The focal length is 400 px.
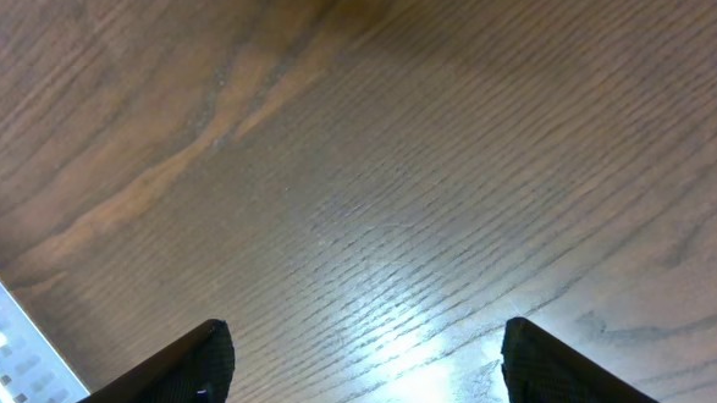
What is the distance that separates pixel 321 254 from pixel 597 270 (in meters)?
0.144

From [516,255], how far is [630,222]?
0.057 metres

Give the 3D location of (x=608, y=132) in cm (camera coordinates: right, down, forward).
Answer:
(11.9, -3.3, 18.6)

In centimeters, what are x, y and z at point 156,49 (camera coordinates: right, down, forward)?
(-10.3, -7.8, 20.3)

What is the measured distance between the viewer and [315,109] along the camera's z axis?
0.658 feet

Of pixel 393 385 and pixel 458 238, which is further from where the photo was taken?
pixel 393 385

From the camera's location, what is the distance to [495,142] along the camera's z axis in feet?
0.635

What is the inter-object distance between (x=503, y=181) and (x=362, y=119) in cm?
7.7

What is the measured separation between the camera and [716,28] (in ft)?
0.565

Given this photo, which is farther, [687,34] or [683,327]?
[683,327]

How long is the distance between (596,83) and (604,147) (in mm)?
30

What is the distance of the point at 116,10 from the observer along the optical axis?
20.2cm

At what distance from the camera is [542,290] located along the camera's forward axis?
0.679ft

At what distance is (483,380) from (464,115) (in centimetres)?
14.8

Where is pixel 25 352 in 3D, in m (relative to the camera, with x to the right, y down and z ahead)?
(-0.207, 0.094, 0.244)

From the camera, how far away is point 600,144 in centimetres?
18.8

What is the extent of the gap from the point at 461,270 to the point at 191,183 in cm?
15.3

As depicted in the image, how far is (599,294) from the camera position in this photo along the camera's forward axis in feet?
0.669

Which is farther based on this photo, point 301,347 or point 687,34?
point 301,347

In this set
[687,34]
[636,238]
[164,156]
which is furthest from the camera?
[164,156]

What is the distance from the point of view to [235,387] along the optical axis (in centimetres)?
24.3

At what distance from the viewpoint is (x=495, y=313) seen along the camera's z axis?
0.213m

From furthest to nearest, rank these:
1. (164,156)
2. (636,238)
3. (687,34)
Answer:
(164,156) → (636,238) → (687,34)
